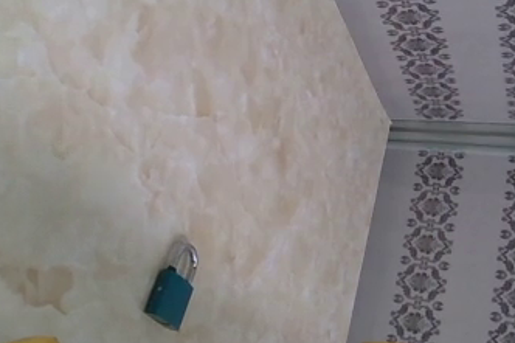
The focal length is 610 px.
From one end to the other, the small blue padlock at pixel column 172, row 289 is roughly 0.07 meters.
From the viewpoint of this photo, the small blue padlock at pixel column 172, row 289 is 0.45 meters away.
